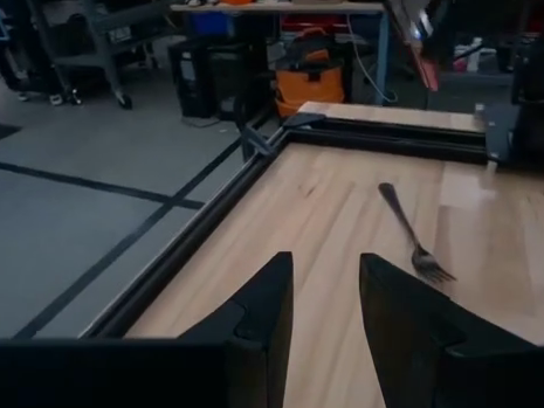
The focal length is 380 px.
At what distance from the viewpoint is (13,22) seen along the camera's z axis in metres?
3.33

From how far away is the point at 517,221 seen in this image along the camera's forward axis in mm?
414

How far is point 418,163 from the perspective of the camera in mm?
544

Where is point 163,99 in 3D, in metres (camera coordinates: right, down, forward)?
(-0.965, -0.931, 3.473)

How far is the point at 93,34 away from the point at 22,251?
2.10 meters

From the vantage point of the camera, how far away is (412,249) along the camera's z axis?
0.40 metres

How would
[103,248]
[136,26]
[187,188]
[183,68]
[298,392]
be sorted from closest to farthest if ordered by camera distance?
[298,392]
[103,248]
[187,188]
[183,68]
[136,26]

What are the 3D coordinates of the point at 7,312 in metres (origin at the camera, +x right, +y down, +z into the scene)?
(-1.029, 0.426, 1.544)

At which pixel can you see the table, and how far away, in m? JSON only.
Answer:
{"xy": [310, 216], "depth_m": 0.464}

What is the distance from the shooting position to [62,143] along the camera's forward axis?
2882 millimetres

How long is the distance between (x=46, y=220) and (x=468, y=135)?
2.11 m

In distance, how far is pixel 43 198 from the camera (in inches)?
88.63

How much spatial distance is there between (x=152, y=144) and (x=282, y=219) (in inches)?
96.16

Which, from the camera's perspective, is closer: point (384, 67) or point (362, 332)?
point (362, 332)

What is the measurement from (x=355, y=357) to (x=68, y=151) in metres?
2.89

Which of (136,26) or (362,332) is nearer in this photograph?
(362,332)

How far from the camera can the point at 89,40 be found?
3.49 metres

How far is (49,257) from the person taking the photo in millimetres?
1797
